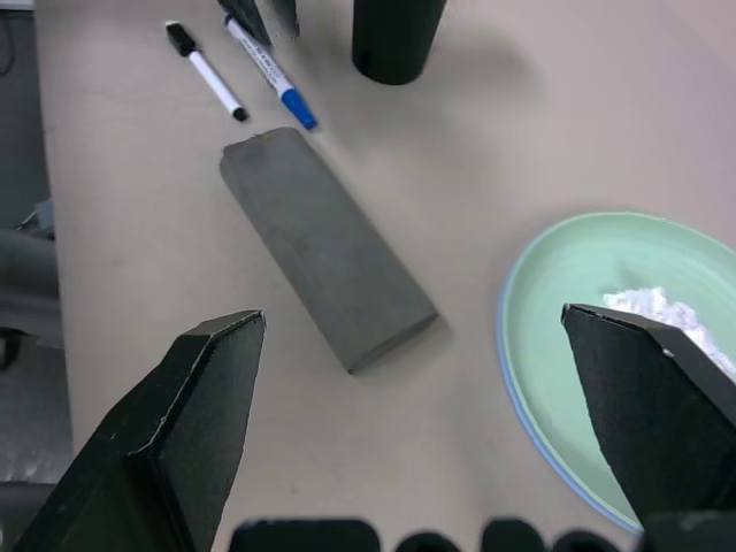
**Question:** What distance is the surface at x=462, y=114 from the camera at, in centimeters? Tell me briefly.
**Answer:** The surface at x=462, y=114 has a depth from the camera of 34.3 cm.

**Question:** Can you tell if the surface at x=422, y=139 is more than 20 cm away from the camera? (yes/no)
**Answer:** yes

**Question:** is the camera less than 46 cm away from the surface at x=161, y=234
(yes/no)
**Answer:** yes

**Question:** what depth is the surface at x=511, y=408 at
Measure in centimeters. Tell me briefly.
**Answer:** The camera is separated from the surface at x=511, y=408 by 24.4 cm.

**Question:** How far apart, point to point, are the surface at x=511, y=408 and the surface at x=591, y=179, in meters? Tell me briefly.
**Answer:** distance from the surface at x=511, y=408 to the surface at x=591, y=179 is roughly 0.189 m

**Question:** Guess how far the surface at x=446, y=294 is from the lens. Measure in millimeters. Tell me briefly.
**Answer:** Relative to the camera, the surface at x=446, y=294 sits at a depth of 268 mm.

